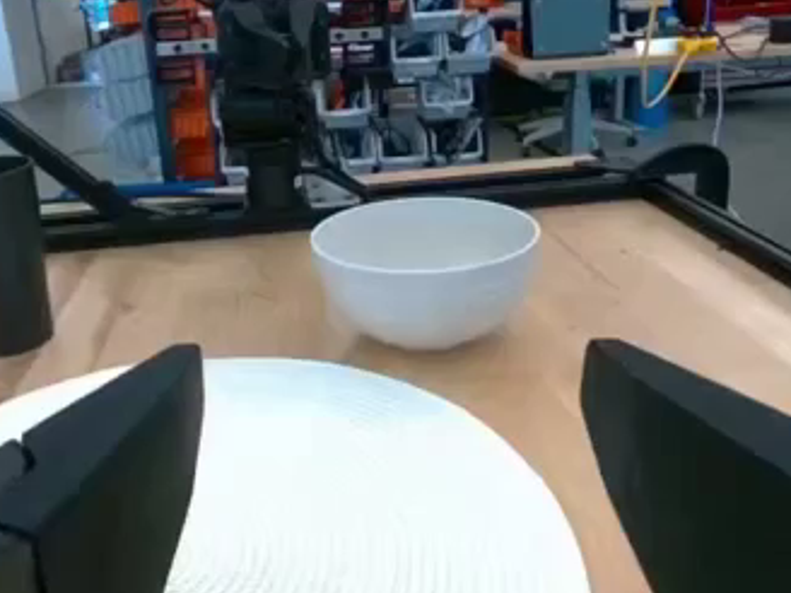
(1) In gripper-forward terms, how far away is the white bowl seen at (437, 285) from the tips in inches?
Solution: 12.4
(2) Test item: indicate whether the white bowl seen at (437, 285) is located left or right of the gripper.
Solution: right
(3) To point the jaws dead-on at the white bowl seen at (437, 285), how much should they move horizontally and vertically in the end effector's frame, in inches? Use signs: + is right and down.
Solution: 2.4, 5.0
